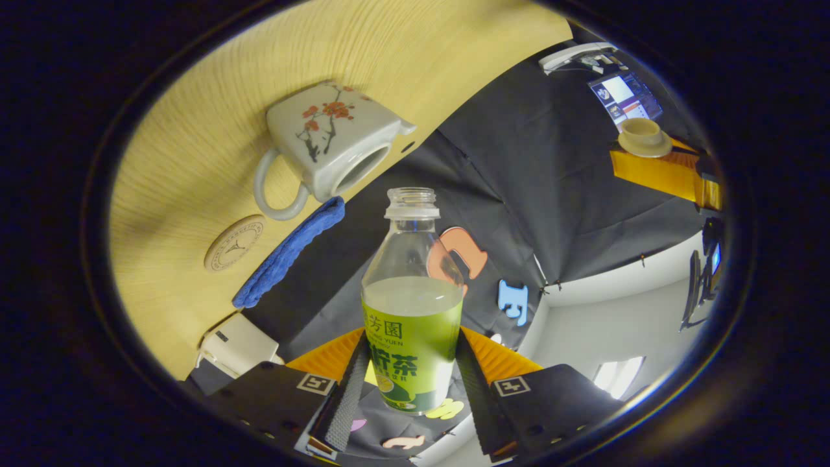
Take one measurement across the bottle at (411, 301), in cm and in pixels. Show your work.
True span ≈ 5.4 cm
Edge pixels: (362, 301), (462, 301)
Span in the image = 462 − 362 = 100 px
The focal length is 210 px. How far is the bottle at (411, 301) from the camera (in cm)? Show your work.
Distance from the camera = focal length × true span / span in the image = 210 × 5.4 / 100 = 11.3 cm
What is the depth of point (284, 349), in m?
0.51
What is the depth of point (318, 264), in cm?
64.6
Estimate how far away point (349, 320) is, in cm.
63.8
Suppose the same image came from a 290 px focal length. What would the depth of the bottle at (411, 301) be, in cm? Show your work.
Distance from the camera = focal length × true span / span in the image = 290 × 5.4 / 100 = 15.7 cm
